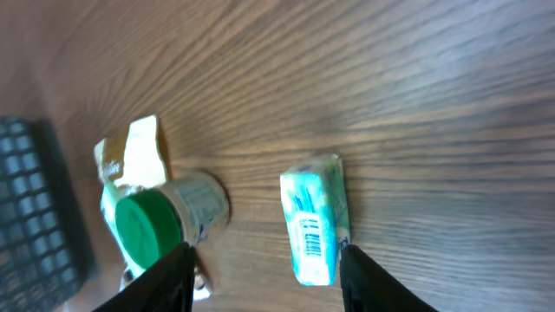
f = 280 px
When the spot at pixel x=438, y=72 and the spot at pixel x=165, y=140 are compared by camera distance, the farther is the spot at pixel x=165, y=140.
When the spot at pixel x=351, y=295 and the spot at pixel x=296, y=16 are compared by camera distance, the farther is the spot at pixel x=296, y=16.
When the spot at pixel x=473, y=278 and the spot at pixel x=528, y=35 are compared by camera distance, the farther is the spot at pixel x=473, y=278.
The range from the camera to the spot at pixel x=389, y=122 is 7.0 inches.
A string stretched from the spot at pixel x=438, y=72 to the spot at pixel x=296, y=16 would measure 4.0 inches.
In the real scene, the spot at pixel x=351, y=295 and the spot at pixel x=473, y=278 are separated by 5.3 inches, point to point.
